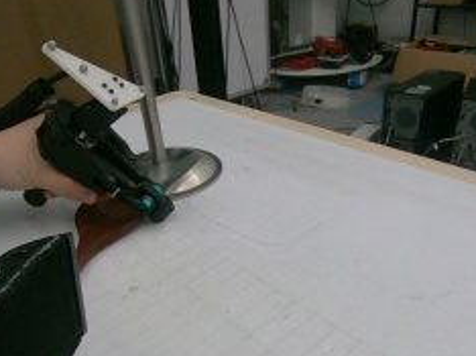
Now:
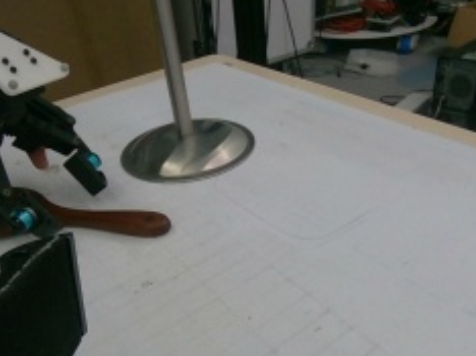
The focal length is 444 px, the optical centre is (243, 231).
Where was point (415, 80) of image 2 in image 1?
[366, 113]
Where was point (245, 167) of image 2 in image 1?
[214, 188]
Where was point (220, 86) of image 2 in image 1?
[187, 118]
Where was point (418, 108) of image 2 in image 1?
[369, 137]
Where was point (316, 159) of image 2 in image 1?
[277, 180]
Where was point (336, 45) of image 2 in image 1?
[291, 82]
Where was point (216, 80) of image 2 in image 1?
[183, 113]
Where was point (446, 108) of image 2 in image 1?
[394, 138]
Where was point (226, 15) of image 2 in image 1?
[187, 54]
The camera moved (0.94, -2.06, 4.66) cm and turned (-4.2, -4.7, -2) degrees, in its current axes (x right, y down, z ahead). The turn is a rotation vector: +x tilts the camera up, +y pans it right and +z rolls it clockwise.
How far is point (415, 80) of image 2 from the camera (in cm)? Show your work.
Same point in image 1: (366, 113)
Lens distortion: small
Without the rotation = (366, 113) rotated by (4.2, 4.7, 2) degrees = (414, 79)
Parallax in x = 414 − 415 = -1 px, too small to triangulate
Depth by eye ≈ 252.5 cm
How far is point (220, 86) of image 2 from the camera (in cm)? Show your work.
Same point in image 1: (187, 118)
Lens distortion: small
Without the rotation = (187, 118) rotated by (4.2, 4.7, 2) degrees = (227, 82)
Parallax in x = 227 − 220 = 7 px, too small to triangulate
Depth by eye ≈ 65.4 cm
